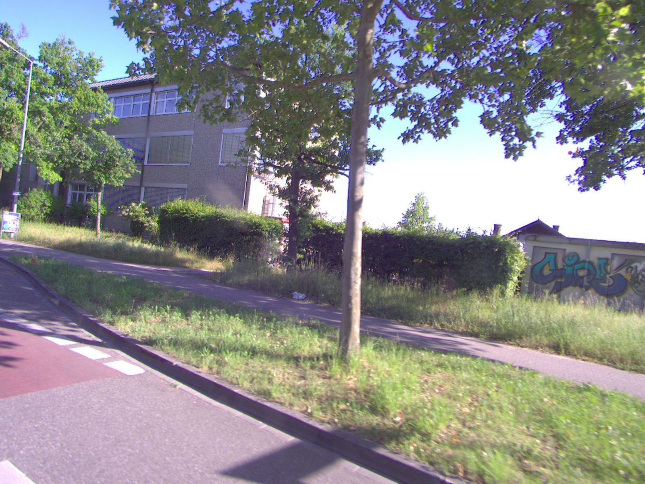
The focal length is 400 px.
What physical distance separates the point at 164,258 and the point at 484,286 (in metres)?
11.7

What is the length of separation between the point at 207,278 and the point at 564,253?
14.3 metres

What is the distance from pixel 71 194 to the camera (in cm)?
3619

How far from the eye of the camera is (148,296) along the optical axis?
25.6 feet

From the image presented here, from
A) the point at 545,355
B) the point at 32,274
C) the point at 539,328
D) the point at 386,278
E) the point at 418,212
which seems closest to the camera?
the point at 545,355

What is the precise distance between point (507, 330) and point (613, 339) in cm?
188

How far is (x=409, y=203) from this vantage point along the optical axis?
59.1 metres

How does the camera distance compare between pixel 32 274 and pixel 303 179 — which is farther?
pixel 303 179

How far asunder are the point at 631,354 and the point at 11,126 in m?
29.1

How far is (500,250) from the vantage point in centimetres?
1299

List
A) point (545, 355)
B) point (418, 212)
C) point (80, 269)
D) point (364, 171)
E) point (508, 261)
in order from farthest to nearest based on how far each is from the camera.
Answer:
point (418, 212), point (508, 261), point (80, 269), point (545, 355), point (364, 171)

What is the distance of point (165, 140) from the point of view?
98.6ft

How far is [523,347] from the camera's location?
766cm

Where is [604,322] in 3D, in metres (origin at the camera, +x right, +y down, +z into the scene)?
(6.99, 1.92, 9.89)

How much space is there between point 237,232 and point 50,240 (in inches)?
320

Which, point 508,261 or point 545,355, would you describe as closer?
point 545,355

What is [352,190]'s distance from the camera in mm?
4486

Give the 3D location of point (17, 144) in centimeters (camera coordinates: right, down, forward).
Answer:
(-1949, -600, 2533)

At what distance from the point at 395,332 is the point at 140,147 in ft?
98.4

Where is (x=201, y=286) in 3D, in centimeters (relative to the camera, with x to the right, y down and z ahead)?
(-337, 118, 1097)

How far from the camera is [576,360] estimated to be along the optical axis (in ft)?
23.3

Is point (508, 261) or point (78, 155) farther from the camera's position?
point (78, 155)

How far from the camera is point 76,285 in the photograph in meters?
8.38
